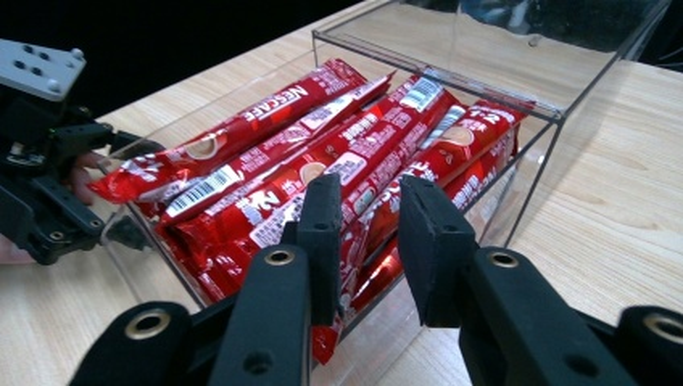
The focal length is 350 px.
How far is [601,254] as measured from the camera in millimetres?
221

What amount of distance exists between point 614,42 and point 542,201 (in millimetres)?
133

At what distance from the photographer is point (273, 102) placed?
17.8 cm

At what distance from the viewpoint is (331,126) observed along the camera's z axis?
178 mm

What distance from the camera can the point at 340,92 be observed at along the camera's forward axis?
7.81 inches

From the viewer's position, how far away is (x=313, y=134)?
173 mm

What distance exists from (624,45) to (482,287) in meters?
0.199

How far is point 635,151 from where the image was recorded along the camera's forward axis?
0.283m

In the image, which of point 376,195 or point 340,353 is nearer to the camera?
point 340,353

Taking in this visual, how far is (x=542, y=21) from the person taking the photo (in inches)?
11.27

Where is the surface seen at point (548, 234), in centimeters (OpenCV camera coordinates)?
(14.0, 2.8, 23.5)

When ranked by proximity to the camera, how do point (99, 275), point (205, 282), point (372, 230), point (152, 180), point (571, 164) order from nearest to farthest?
point (372, 230), point (205, 282), point (152, 180), point (99, 275), point (571, 164)

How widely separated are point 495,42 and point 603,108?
0.119 metres

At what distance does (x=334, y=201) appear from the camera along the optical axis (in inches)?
3.35

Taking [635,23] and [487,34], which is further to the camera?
[487,34]

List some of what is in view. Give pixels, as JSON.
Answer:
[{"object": "clear box", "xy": [554, 121]}]

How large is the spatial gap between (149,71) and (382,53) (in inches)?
36.81

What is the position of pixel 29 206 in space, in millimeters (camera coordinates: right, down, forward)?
(-168, 8, 188)
